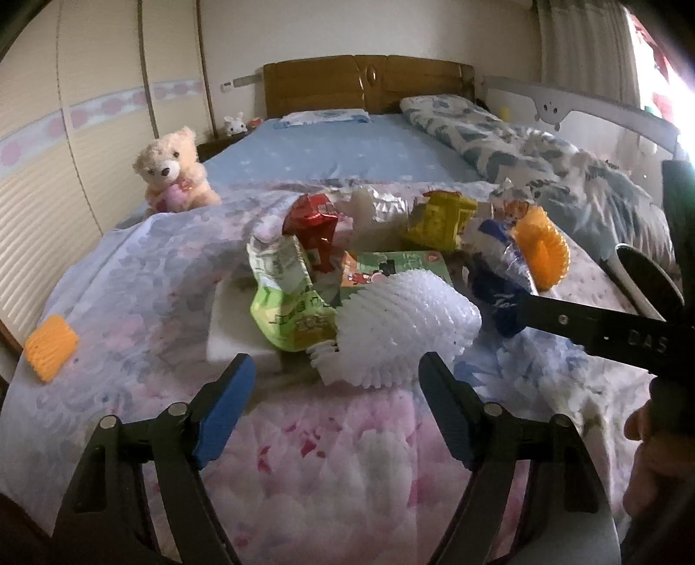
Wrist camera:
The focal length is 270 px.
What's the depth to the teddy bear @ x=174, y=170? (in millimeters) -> Close to 403 millimeters.
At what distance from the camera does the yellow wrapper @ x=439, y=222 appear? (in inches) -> Close to 8.2 inches.
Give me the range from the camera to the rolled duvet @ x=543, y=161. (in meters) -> About 0.489 meters.
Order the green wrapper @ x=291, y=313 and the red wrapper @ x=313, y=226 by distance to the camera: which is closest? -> The green wrapper, I think.
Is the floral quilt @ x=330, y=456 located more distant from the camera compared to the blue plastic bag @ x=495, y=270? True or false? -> false
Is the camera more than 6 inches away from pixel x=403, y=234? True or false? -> true
